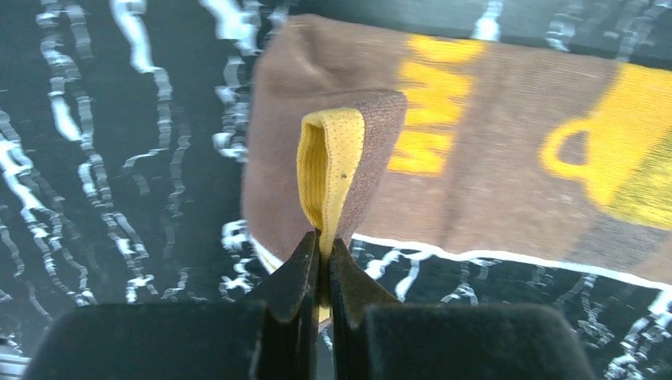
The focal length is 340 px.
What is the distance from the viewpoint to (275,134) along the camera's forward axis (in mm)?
194

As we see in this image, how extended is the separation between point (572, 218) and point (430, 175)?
0.322 ft

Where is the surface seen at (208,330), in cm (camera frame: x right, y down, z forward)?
(-1.2, 1.3, 3.3)

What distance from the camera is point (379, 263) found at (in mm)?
256

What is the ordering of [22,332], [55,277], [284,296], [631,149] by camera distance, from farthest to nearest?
[22,332], [55,277], [631,149], [284,296]

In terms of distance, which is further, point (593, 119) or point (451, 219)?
point (451, 219)

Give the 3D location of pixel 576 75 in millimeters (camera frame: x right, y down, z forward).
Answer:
(126, -60, 173)

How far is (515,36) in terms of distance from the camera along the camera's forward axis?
16.7 centimetres

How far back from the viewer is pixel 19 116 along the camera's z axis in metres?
0.210

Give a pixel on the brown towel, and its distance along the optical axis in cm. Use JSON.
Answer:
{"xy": [491, 158], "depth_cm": 20.3}

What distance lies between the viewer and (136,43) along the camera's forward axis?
181 mm

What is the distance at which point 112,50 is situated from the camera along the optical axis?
184mm

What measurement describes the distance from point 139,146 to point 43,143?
0.215 ft

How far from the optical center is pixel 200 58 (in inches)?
7.23

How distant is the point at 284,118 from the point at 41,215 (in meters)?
0.212

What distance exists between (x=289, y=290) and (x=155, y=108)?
0.554 ft

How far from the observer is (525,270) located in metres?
0.249

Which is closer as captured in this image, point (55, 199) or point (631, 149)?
point (631, 149)
